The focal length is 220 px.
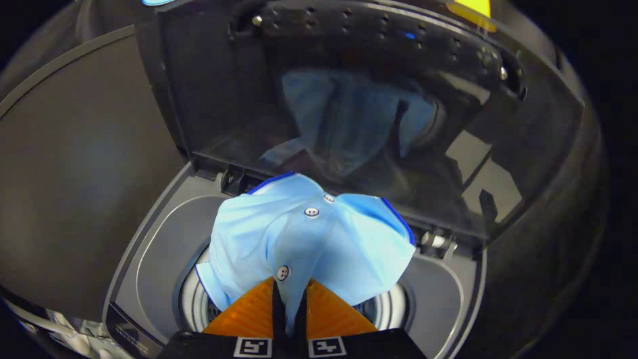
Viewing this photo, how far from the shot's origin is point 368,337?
0.201ft

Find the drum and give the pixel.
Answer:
(192, 301)

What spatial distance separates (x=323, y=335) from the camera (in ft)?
0.230

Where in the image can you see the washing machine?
(152, 244)

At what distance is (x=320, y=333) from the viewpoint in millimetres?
72

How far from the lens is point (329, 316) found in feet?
0.283
